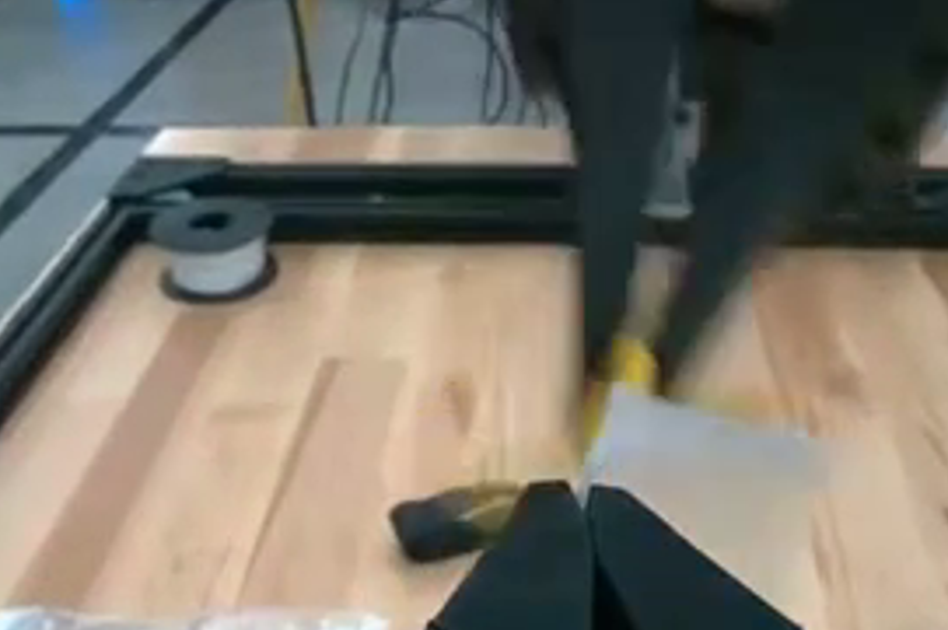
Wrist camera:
Operator: Planning a pinch grasp: is the small spool narrower than the 2.9 cm finger gap? Write 1 for yes and 0 for no.
Robot: 0
Operator: Estimate the distance between the camera and the small spool.
Robot: Approx. 63 cm
